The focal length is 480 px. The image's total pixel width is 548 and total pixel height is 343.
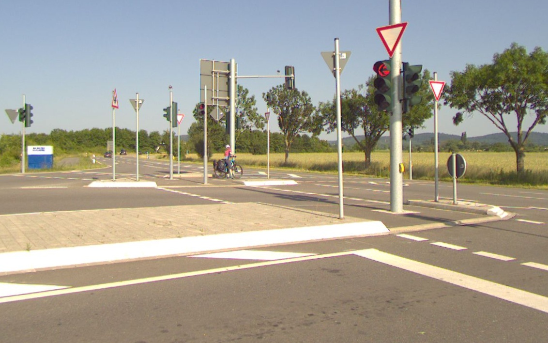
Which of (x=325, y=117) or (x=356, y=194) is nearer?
(x=356, y=194)

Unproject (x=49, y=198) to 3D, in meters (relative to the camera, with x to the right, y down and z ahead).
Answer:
(-5.60, 0.67, 11.42)

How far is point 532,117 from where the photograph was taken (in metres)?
36.0

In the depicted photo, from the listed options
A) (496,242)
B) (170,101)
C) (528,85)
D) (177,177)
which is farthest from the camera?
(528,85)

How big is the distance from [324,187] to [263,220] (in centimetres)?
931

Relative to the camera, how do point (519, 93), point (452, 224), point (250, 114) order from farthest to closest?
point (250, 114), point (519, 93), point (452, 224)

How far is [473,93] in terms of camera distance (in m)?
39.6

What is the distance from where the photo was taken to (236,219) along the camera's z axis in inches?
324

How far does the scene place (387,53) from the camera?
11.4 metres

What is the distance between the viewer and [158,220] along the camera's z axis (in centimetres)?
788

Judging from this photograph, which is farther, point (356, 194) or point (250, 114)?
point (250, 114)

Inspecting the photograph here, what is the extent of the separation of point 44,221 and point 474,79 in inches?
1309

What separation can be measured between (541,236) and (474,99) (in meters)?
32.2

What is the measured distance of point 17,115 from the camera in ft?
75.2

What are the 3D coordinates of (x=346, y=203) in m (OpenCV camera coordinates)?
(1.78, 0.75, 12.22)

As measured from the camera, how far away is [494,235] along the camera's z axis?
847cm

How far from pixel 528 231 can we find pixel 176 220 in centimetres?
610

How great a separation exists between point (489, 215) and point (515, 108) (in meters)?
29.0

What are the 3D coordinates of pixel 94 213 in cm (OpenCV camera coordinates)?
(-324, 73, 836)

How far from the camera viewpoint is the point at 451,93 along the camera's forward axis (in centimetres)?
3666

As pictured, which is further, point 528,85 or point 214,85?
point 528,85

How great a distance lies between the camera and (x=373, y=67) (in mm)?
11311

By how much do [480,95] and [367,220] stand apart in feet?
115
